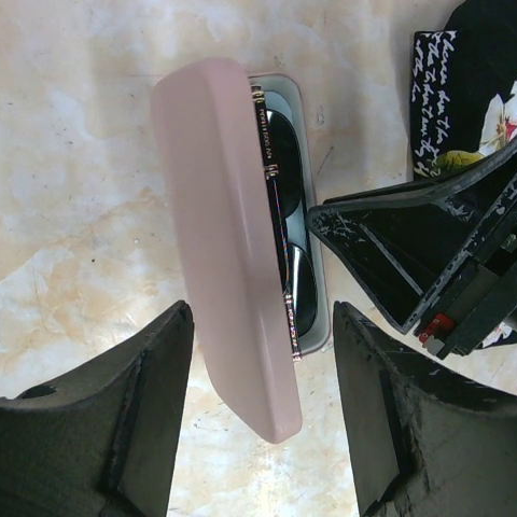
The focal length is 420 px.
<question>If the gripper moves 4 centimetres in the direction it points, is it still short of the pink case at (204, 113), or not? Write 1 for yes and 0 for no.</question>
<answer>1</answer>
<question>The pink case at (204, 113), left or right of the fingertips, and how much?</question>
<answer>Something like 2.2 centimetres to the left.</answer>
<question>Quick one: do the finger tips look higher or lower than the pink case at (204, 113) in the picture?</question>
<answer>The finger tips are lower in the picture.</answer>
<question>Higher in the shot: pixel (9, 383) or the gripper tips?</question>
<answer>In the shot, the gripper tips appear higher than pixel (9, 383).</answer>
